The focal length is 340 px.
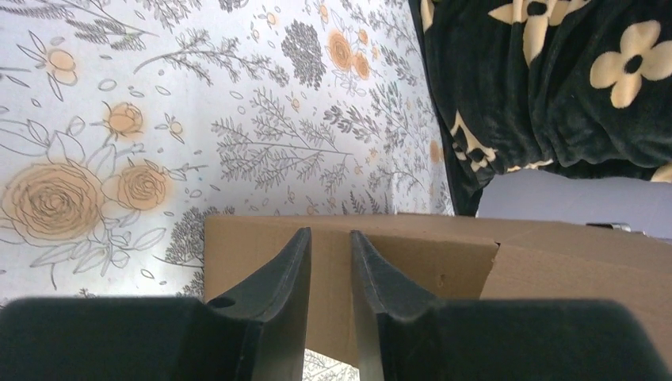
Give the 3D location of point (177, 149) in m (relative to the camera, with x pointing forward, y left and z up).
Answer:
(0.217, 0.103, 0.028)

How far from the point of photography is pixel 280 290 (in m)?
0.084

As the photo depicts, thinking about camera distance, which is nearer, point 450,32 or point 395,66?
point 395,66

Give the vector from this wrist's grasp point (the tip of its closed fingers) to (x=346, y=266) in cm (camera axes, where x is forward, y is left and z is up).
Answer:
(1.2, -0.6, -1.5)

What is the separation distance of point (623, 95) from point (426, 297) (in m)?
0.580

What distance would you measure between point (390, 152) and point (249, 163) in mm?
227

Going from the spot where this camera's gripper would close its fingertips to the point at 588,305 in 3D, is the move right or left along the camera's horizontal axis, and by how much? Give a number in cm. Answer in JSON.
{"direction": "right", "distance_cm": 2.7}

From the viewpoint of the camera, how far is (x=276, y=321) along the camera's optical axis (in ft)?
0.220

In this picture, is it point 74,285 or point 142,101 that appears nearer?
point 74,285

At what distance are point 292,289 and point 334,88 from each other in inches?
11.55

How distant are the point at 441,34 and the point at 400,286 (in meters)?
0.544

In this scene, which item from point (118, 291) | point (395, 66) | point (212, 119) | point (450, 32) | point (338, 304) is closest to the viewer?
point (338, 304)

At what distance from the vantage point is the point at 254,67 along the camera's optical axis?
10.66 inches

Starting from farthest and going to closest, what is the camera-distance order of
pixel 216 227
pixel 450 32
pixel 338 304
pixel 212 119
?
1. pixel 450 32
2. pixel 212 119
3. pixel 216 227
4. pixel 338 304

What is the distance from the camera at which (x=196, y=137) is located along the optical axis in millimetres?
228

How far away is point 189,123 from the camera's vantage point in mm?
225

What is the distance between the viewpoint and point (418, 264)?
145 millimetres

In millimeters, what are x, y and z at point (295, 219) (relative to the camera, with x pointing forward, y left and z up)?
(198, 24, -15)

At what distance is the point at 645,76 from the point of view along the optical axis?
0.463 meters

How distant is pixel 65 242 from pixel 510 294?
0.672ft

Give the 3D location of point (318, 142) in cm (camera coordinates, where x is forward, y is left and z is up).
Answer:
(32.7, 1.9, 4.9)

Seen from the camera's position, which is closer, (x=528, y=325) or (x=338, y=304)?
(x=528, y=325)

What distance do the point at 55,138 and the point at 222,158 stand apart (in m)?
0.095

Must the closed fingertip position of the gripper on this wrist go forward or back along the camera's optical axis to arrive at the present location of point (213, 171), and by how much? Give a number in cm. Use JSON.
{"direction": "forward", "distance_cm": 8.8}

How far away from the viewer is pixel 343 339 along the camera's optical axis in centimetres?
16.4

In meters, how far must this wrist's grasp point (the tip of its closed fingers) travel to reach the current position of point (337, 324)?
0.047

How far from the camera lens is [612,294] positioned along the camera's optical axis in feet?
0.348
